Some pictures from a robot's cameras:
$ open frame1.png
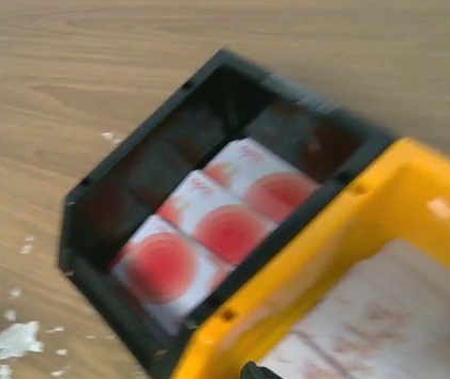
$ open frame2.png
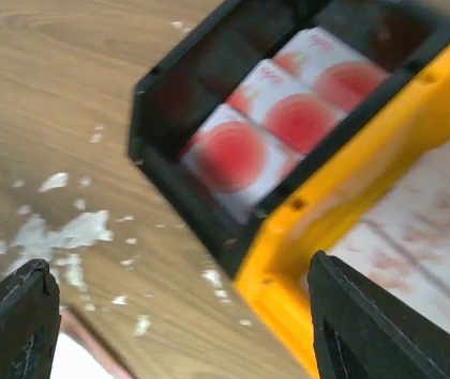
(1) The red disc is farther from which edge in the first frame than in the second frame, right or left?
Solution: right
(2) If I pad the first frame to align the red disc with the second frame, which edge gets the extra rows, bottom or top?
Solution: bottom
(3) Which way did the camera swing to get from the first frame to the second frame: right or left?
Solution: left
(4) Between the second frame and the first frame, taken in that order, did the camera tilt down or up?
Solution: up
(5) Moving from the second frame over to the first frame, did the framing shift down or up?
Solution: up
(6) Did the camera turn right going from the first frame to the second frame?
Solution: no
